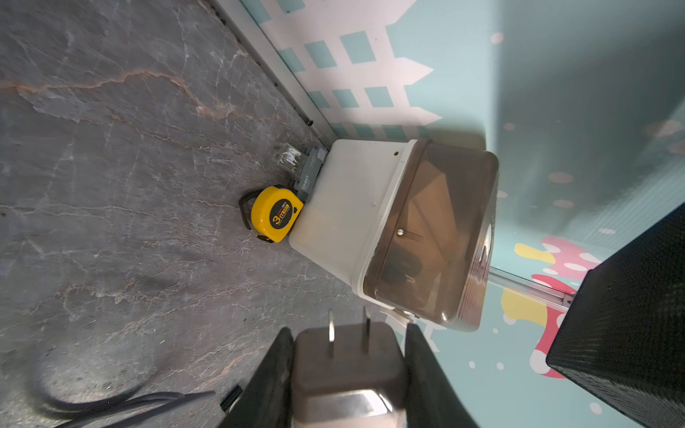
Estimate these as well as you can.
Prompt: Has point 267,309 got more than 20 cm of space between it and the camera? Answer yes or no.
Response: yes

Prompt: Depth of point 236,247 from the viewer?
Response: 27.5 cm

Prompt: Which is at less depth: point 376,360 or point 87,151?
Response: point 376,360

